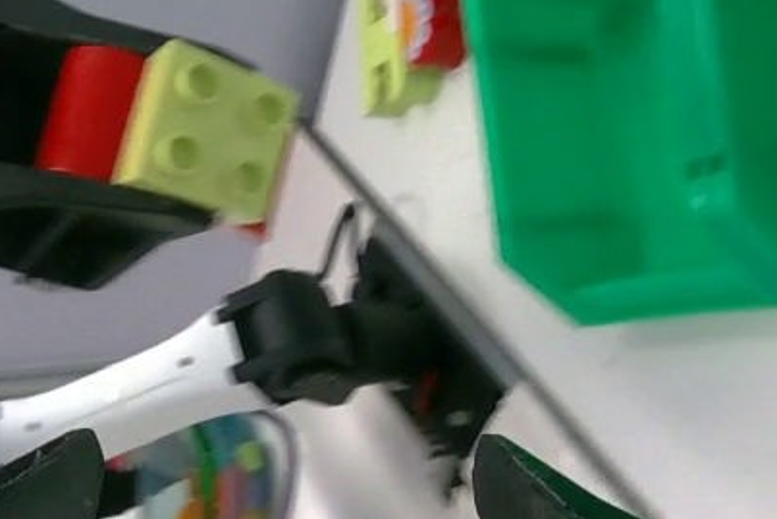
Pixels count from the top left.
**Question:** I'm wondering whether the yellow-green lego @ 209,128 is less wide than 0.02 m.
**Answer:** nope

**Question:** From the bright green plastic compartment tray @ 693,56, how far is the red lego @ 97,80 in m?
**Answer:** 0.22 m

**Question:** checking depth order, the bright green plastic compartment tray or the yellow-green lego @ 209,128 nearer the camera?
**Answer:** the yellow-green lego

